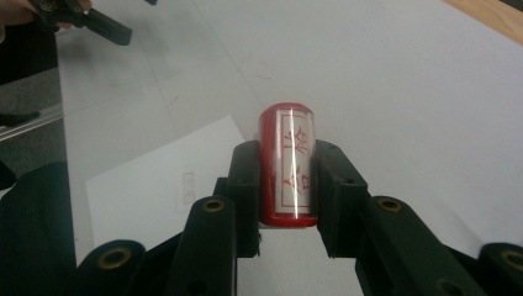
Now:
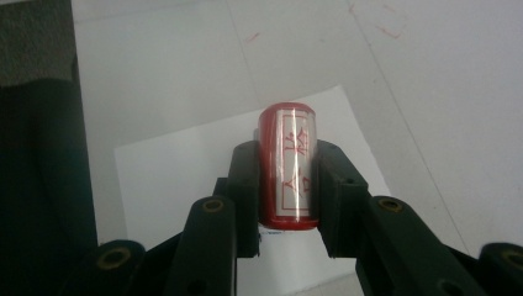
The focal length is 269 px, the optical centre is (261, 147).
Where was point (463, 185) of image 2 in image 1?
hidden
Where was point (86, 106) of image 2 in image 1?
[70, 161]
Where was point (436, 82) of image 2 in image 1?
[297, 98]
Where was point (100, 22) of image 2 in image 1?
[79, 113]
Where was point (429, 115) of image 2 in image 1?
hidden
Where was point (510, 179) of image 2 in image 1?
[353, 146]
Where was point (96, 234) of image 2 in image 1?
[74, 235]
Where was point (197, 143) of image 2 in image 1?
[138, 168]
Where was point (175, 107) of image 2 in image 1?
[125, 150]
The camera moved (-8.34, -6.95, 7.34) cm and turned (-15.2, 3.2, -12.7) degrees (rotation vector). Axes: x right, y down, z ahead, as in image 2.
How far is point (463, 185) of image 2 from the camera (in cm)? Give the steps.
Match in image 1: hidden, so can't triangulate
Estimated depth ≈ 16.8 cm
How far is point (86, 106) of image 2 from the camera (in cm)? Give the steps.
Match in image 1: (70, 161)
Lens distortion: small
With the camera's turn undone = (70, 161) rotated by (15.2, -3.2, 12.7) degrees = (47, 40)
Disparity in y = 40 - 106 = -66 px
Pixels from centre = 40 - 147 = -107 px
Depth = (focal length × move down - pixels from centre × move ahead) / disparity = (269 × (-6.95) - (-107) × 7.34) / (-66) = (-1869.55 - (-785.38)) / (-66) = -1084.17 / (-66) = 16.4 cm
